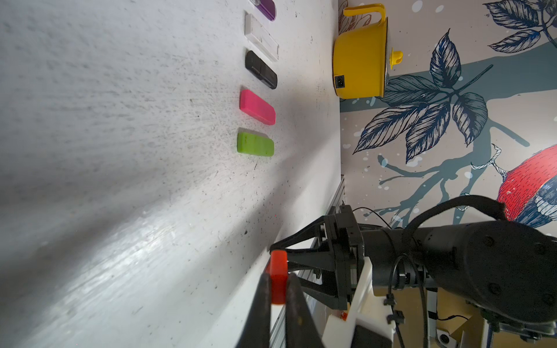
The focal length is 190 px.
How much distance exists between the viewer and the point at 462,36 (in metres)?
0.485

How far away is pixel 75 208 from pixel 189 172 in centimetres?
5.9

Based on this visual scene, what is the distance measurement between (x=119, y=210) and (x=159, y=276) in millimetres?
47

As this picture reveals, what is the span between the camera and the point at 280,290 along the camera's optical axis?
8.8 centimetres

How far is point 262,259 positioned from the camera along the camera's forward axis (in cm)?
22.6

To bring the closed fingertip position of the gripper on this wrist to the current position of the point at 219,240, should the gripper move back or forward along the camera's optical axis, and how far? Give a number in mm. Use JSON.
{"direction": "forward", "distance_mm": 68}

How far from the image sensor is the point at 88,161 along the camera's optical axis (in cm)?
8.8

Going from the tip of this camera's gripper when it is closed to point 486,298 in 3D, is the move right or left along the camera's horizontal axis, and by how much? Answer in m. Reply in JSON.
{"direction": "right", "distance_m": 0.137}

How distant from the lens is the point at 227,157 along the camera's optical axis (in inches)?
6.65

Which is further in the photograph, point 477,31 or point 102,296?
point 477,31

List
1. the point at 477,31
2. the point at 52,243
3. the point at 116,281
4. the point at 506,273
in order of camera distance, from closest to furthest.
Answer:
the point at 52,243
the point at 116,281
the point at 506,273
the point at 477,31

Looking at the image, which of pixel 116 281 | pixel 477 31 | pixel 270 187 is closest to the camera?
pixel 116 281

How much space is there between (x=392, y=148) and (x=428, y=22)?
0.323 metres

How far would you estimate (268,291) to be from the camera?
80 millimetres

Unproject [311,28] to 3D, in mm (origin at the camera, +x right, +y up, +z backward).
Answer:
(62, 241, -354)

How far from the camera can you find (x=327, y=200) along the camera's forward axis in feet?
1.693

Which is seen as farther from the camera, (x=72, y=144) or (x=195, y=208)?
(x=195, y=208)

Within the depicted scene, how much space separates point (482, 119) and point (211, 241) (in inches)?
27.91

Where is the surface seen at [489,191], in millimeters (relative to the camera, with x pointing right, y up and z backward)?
(600, -56, -550)

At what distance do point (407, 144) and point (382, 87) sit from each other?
0.230 metres

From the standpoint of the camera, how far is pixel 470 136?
532 millimetres

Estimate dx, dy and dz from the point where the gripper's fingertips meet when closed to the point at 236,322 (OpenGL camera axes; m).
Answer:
(-0.040, -0.087, -0.093)

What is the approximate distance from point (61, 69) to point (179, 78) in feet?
0.182

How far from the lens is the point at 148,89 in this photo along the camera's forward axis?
10.9 centimetres

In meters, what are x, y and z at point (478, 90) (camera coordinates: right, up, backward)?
(0.514, 0.191, -0.496)

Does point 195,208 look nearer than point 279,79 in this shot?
Yes

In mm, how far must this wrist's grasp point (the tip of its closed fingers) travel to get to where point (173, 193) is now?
82
